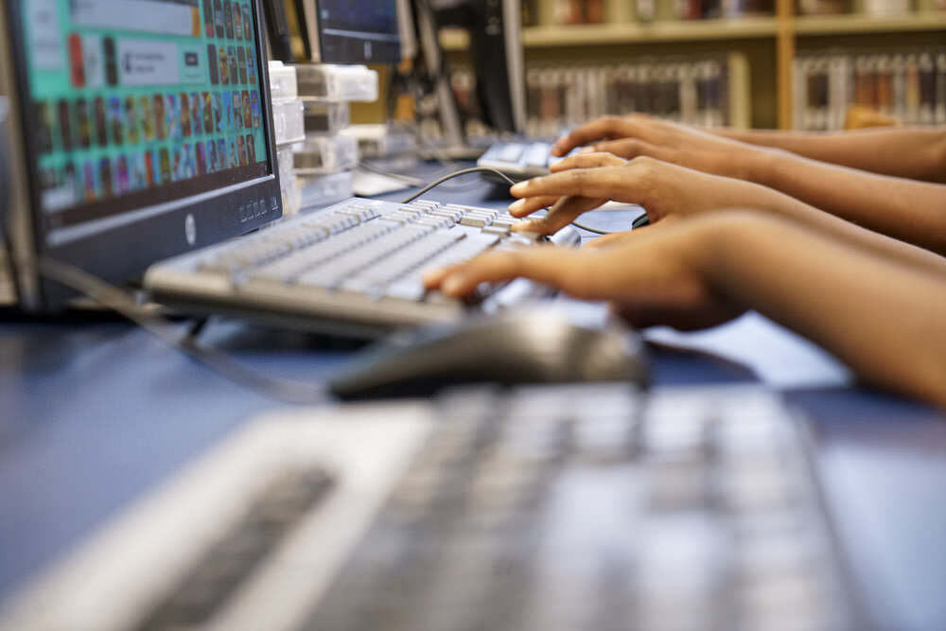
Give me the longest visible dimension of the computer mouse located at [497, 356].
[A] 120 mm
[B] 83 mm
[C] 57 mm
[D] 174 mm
[A] 120 mm
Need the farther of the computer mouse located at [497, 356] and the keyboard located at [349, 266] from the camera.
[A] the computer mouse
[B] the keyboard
[B] the keyboard
